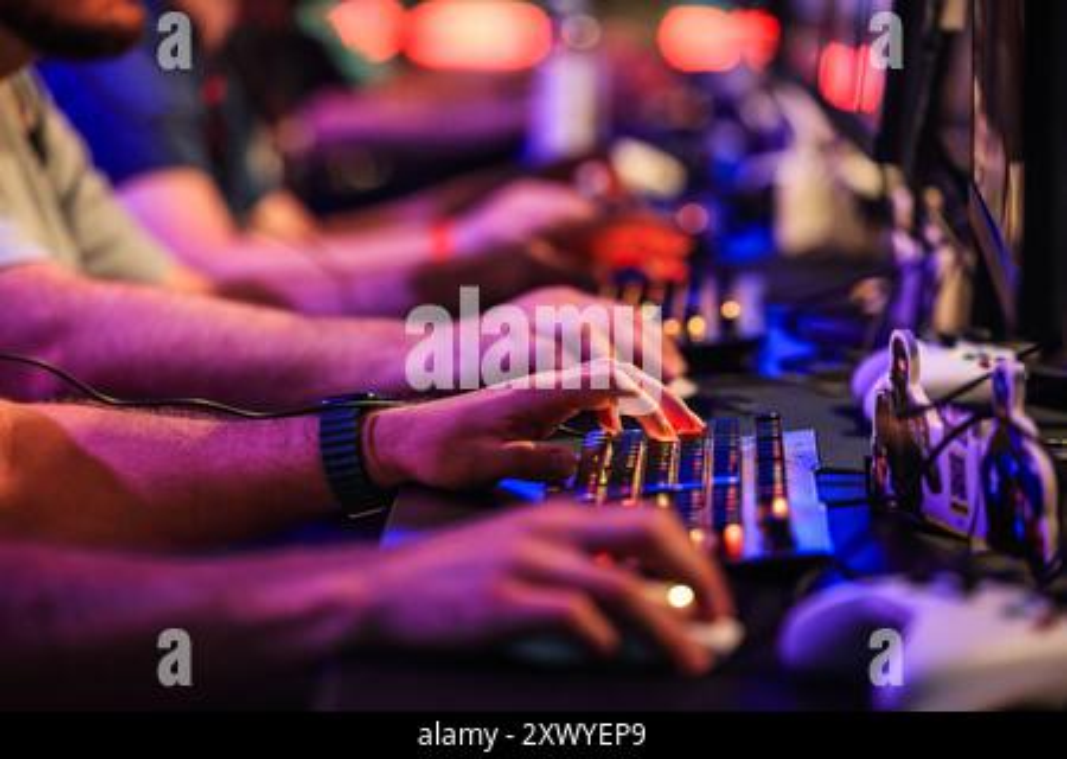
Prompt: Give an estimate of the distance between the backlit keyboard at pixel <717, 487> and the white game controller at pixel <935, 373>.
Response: 0.26 metres

